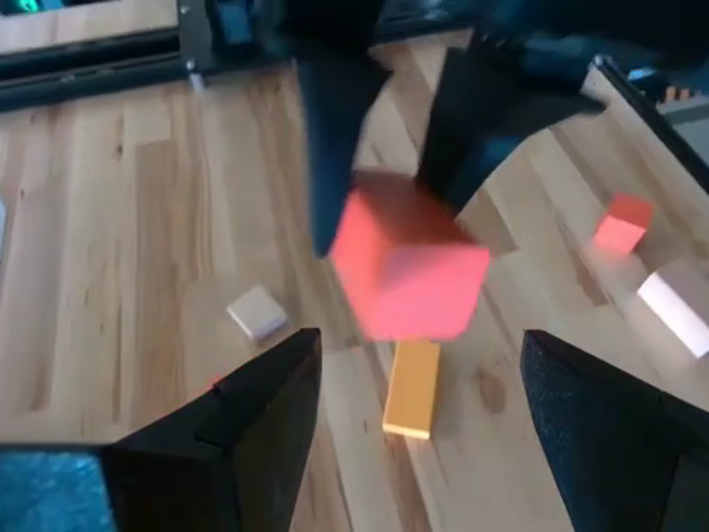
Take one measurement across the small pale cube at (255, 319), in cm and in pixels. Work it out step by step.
True size ≈ 3.1 cm
Opposite edges: (242, 330), (278, 302)
Size in pixels = √((278 - 242)² + (330 - 302)²) = 46 px
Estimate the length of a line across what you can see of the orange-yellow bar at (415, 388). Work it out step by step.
True size ≈ 3.0 cm
Opposite edges: (389, 385), (436, 392)
Size in pixels = √((436 - 389)² + (392 - 385)²) = 48 px
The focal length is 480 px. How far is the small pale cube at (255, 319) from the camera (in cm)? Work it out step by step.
Distance from the camera = focal length × true size / size in pixels = 480 × 3.1 / 46 = 32.3 cm
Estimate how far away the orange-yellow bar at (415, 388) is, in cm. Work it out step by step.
Distance from the camera = focal length × true size / size in pixels = 480 × 3.0 / 48 = 30.0 cm
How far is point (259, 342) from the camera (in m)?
0.34
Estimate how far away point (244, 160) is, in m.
0.43
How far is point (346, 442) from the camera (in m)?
0.30
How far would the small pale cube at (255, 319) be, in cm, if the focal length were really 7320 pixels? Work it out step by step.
Distance from the camera = focal length × true size / size in pixels = 7320 × 3.1 / 46 = 493.3 cm
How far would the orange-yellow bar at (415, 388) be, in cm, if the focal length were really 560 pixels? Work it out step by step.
Distance from the camera = focal length × true size / size in pixels = 560 × 3.0 / 48 = 35.0 cm
